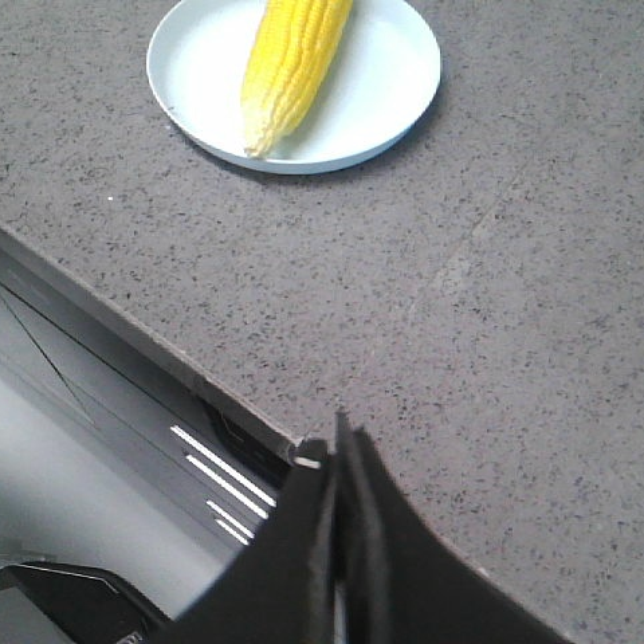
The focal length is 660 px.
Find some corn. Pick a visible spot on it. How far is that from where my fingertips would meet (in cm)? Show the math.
Where the fingertips would meet: pixel (344, 487), depth ~ 11.7 cm
Corn: pixel (297, 40), depth ~ 38.5 cm
Forward = object depth - fingertip depth = 38.5 - 11.7 = 26.8 cm
Right of the fingertips ~ -2.0 cm
Down from the fingertips ~ -18.6 cm
Distance = sqrt(forward**2 + right**2 + down**2) = sqrt(26.8**2 + (-2.0)**2 + (-18.6)**2) = 32.7 cm
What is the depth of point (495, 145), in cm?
41.3
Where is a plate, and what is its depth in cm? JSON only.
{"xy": [380, 86], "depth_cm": 43.0}
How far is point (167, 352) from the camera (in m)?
0.335
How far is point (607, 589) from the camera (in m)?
0.280
